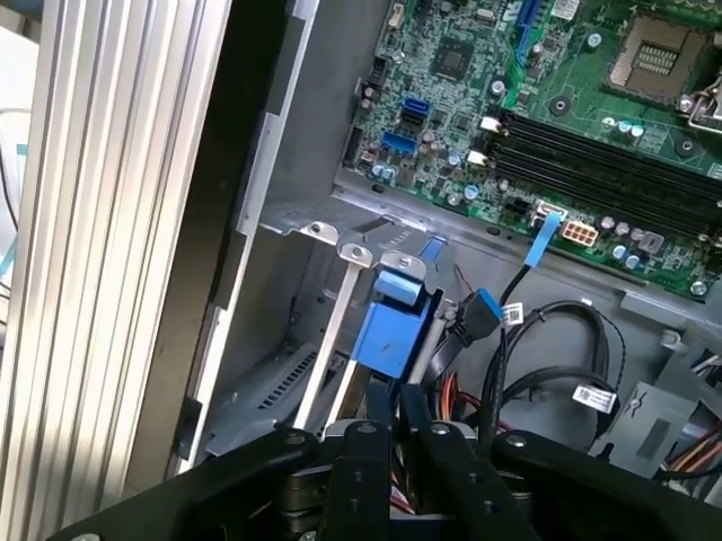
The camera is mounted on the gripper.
point (387, 258) to the blue bracket at (392, 325) straight line: 3 centimeters.
distance camera to point (183, 508): 9 centimeters.
3D dist point (575, 225) to point (3, 211): 64 centimeters.
